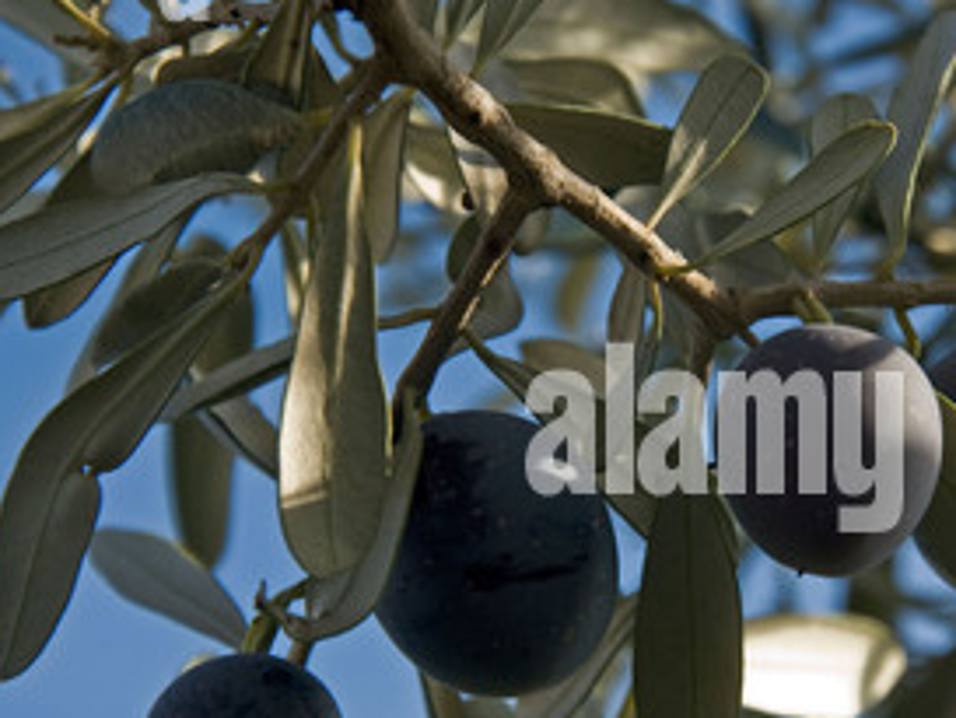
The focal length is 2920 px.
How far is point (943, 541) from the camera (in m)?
0.253
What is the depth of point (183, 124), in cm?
24.0
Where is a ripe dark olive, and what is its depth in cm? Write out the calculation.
Location: (499, 565)
Opposite edges: (470, 411), (516, 695)
Apparent size = √((516 − 470)² + (695 − 411)²) = 288 px
Actual size ≈ 2.5 cm
Depth = focal length × actual size / apparent size = 2920 × 2.5 / 288 = 25.3 cm
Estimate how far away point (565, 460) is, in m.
0.258
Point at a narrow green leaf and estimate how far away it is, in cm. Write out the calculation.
Location: (337, 397)
Opposite edges: (327, 576), (355, 127)
Apparent size = √((355 − 327)² + (576 − 127)²) = 450 px
Actual size ≈ 3.6 cm
Depth = focal length × actual size / apparent size = 2920 × 3.6 / 450 = 23.4 cm
